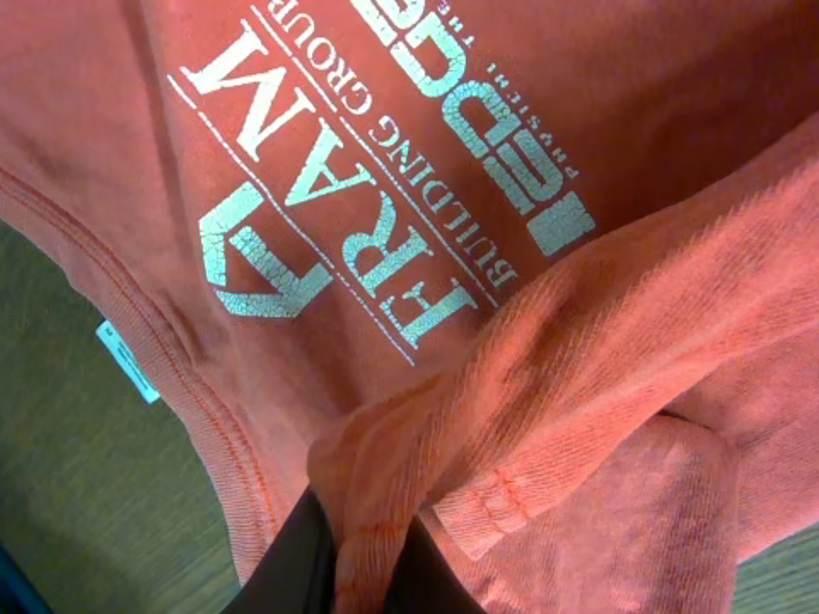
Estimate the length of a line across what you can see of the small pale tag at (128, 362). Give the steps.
True size ~ 3.3 cm
Endpoints: (101, 325), (155, 399)
Size in pixels = sqrt((155 - 101)**2 + (399 - 325)**2) = 92 px
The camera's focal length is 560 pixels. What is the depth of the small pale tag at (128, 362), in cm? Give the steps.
Distance = focal length * true size / size in pixels = 560 * 3.3 / 92 = 20.1 cm
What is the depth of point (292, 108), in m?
0.148
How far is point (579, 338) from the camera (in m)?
0.110
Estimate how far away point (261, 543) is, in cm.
20.4
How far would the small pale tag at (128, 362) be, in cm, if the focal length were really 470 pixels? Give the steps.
Distance = focal length * true size / size in pixels = 470 * 3.3 / 92 = 16.9 cm
